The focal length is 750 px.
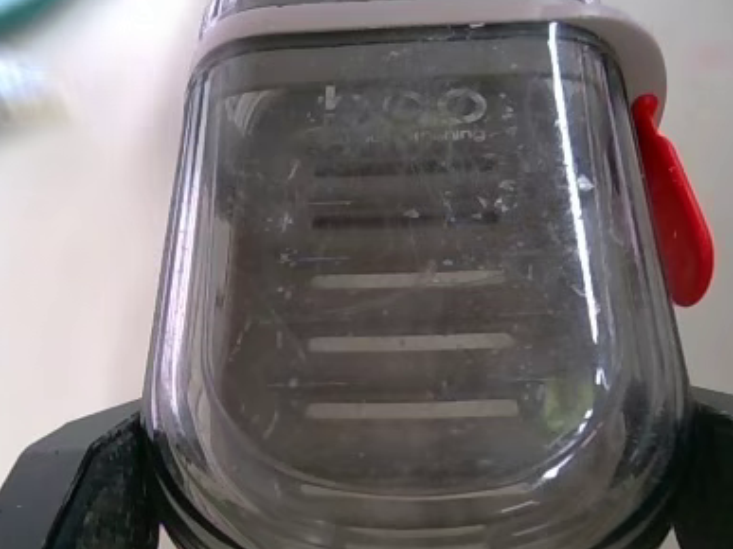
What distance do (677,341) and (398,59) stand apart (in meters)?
0.051

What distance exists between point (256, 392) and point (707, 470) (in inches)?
2.03

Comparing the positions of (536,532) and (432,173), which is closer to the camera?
(536,532)

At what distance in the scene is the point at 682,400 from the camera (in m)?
0.086

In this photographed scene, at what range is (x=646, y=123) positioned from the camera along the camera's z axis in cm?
11.1

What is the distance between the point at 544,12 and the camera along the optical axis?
104 mm

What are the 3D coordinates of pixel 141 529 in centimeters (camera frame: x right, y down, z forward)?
(-2.7, 3.0, 8.5)

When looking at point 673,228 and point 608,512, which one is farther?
point 673,228

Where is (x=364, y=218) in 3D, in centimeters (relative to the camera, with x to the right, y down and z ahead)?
(0.0, -0.7, 9.3)

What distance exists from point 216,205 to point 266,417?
0.030 metres

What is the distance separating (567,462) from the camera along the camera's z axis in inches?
3.01

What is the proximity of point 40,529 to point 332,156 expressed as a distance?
5.6cm

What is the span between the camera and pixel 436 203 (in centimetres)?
9.3

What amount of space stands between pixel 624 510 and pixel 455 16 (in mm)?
67

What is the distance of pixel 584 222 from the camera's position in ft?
0.296

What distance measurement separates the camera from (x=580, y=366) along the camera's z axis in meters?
0.082

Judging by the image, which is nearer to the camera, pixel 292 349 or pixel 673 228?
pixel 292 349

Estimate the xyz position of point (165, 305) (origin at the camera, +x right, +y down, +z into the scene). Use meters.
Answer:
(-0.026, 0.004, 0.095)

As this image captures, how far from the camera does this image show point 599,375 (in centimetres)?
8.1

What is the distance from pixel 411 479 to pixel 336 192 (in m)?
0.037

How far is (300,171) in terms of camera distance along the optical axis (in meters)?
0.096
